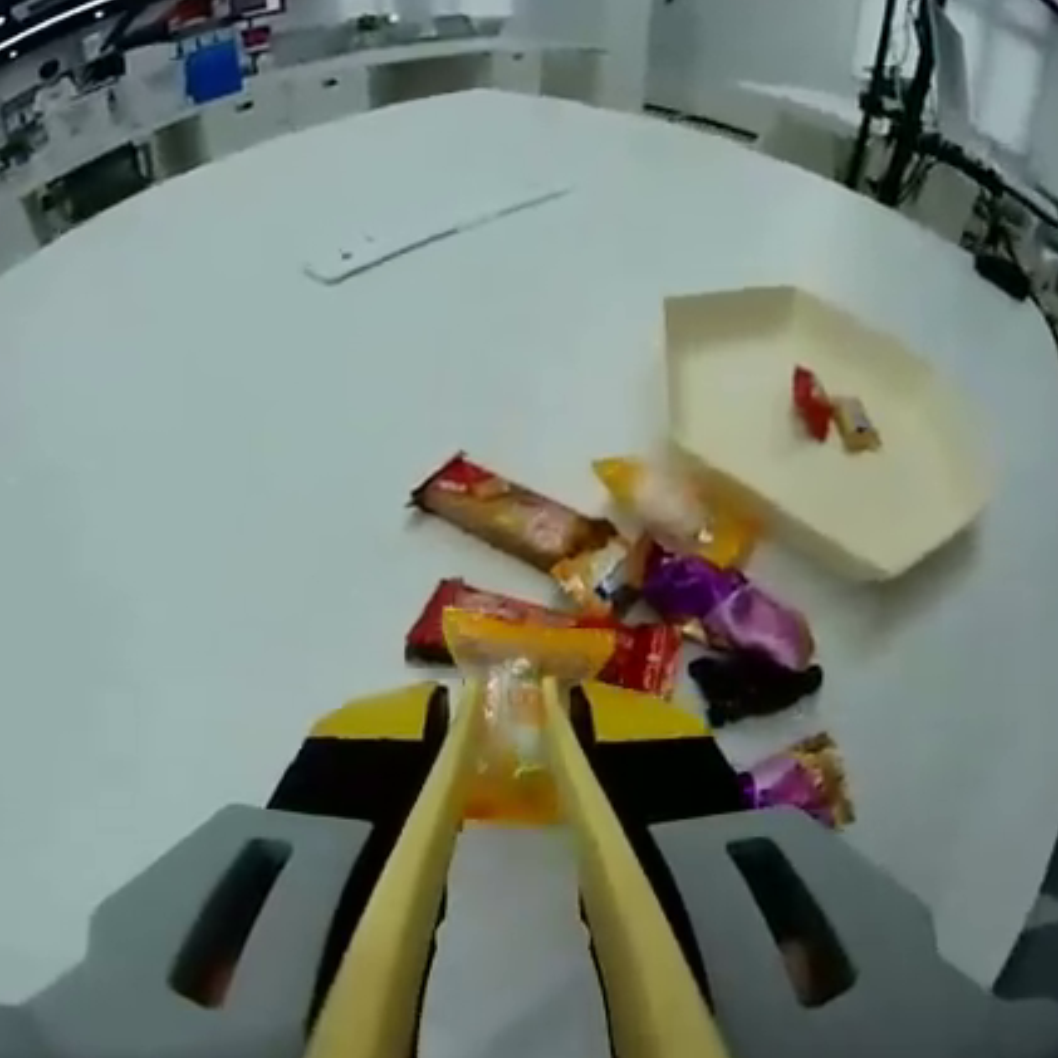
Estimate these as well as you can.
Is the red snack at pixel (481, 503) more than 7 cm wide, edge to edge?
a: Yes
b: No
b
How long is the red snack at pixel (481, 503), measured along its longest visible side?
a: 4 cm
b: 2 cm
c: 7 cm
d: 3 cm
c
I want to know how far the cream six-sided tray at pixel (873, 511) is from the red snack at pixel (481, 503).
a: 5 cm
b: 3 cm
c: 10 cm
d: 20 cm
d
